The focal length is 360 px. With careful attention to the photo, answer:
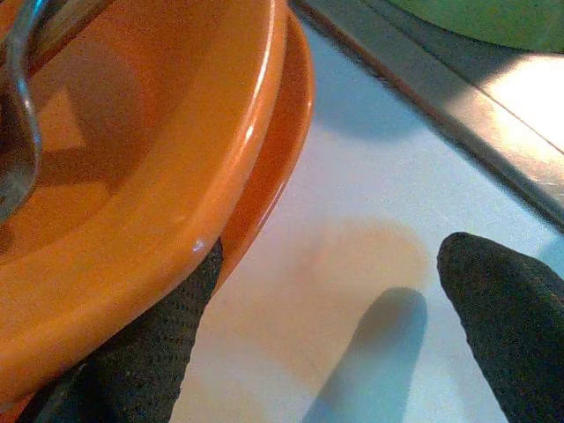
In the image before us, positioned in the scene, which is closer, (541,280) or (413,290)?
(541,280)

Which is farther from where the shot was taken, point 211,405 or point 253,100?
point 211,405

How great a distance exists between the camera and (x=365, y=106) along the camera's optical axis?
13.4cm

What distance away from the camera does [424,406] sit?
0.332 feet

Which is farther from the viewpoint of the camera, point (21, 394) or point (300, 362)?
point (300, 362)

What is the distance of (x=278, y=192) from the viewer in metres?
0.102

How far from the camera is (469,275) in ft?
0.279

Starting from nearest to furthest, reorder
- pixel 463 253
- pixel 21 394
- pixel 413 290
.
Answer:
pixel 21 394 → pixel 463 253 → pixel 413 290

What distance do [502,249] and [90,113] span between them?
4.92 inches

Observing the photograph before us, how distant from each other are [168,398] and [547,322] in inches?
2.73

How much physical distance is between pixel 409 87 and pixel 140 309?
0.120 meters

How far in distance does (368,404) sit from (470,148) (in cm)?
9.1

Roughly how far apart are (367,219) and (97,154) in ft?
0.294

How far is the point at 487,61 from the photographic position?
5.61 inches

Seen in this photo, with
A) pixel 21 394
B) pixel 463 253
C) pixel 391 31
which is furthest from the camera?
pixel 391 31

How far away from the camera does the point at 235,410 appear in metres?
0.101

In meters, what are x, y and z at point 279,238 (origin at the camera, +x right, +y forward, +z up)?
(-0.002, 0.118, -0.008)

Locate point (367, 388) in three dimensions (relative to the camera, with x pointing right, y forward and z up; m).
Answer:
(0.023, 0.103, -0.050)

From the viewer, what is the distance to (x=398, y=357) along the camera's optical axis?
0.105 meters

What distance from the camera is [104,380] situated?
5.4cm

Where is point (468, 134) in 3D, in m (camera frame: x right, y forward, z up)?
(0.065, 0.127, 0.028)

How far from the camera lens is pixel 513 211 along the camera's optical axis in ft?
0.394

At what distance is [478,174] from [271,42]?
9.4 cm
